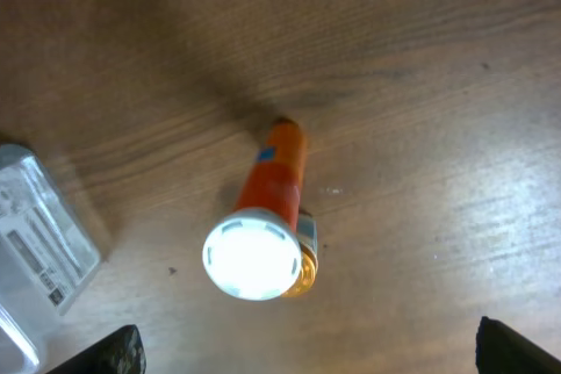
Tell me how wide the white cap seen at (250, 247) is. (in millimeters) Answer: ~33 mm
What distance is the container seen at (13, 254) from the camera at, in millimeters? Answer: ~219 mm
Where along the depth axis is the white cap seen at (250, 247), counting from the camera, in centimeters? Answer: ~12.5 cm
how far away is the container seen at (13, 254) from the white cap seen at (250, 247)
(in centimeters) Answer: ~17.8 cm
